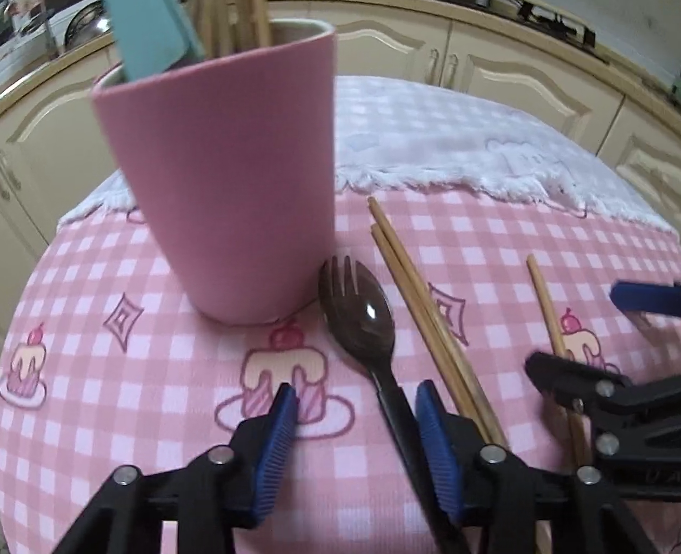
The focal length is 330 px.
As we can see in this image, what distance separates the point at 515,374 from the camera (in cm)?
12.9

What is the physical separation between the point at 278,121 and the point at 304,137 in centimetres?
1.2

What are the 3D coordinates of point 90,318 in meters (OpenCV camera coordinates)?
(-0.135, 0.018, 0.141)

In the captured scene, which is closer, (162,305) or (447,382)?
(447,382)

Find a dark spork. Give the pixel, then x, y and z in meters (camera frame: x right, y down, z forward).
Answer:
[362,318], at (0.009, 0.017, 0.132)

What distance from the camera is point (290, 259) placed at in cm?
12.2

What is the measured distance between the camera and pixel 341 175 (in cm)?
20.1

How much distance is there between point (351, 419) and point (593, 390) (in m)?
0.091

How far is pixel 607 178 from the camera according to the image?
239 millimetres

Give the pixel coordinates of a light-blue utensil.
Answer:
(146,15)

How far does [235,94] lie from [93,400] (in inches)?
5.55

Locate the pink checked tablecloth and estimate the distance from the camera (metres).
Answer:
[146,378], 0.124 metres

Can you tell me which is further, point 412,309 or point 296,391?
point 412,309

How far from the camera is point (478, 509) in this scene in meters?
0.058

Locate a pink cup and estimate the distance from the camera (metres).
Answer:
(238, 183), 0.087 metres

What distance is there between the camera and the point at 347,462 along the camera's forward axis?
0.355ft

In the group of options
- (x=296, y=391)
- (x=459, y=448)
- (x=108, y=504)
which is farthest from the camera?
(x=296, y=391)

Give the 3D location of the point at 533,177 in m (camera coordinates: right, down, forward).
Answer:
(0.140, -0.077, 0.208)

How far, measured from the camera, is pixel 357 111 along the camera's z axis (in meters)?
0.265

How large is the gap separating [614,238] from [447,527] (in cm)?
23.3

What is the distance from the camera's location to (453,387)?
0.124 meters
